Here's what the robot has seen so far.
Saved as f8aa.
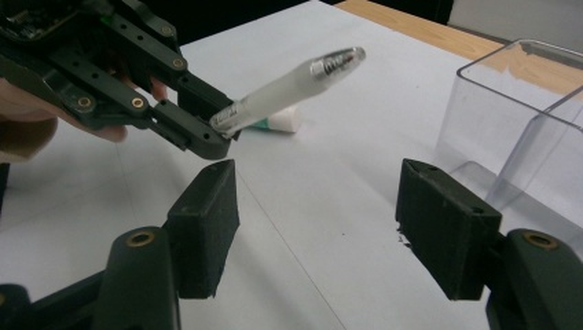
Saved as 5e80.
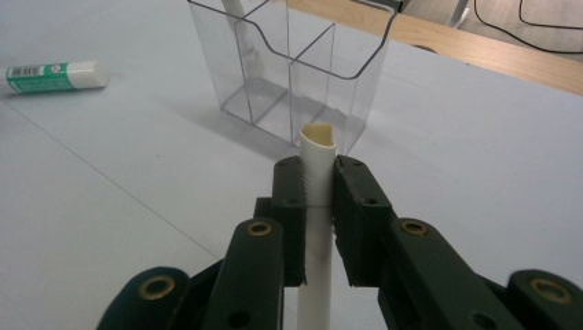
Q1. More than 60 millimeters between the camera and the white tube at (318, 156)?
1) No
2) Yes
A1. 2

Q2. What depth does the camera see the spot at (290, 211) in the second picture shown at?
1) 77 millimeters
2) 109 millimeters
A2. 1

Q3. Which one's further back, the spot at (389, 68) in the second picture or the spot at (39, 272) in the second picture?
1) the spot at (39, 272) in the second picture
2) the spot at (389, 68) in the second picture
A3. 2

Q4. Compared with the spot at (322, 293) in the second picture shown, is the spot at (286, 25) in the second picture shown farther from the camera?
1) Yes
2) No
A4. 1

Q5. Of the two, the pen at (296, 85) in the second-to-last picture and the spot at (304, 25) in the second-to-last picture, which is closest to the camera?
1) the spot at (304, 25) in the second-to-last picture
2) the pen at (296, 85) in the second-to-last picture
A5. 2

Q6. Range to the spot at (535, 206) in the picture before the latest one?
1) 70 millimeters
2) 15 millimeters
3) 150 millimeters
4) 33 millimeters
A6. 3

